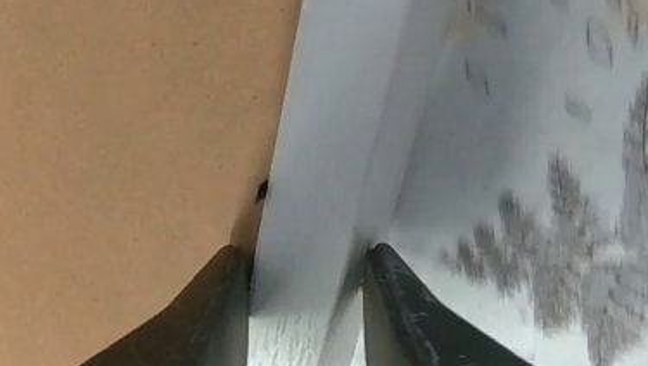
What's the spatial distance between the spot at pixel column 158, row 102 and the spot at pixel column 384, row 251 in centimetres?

5.6

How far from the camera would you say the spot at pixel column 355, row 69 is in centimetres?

12.7

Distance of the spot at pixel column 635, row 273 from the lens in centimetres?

13.9

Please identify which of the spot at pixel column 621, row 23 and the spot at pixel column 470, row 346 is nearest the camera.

spot at pixel column 470, row 346

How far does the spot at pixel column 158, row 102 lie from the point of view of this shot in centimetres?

15.2

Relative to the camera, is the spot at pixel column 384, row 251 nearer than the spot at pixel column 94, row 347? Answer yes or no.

yes

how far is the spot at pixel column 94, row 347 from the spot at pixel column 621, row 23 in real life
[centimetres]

14.4

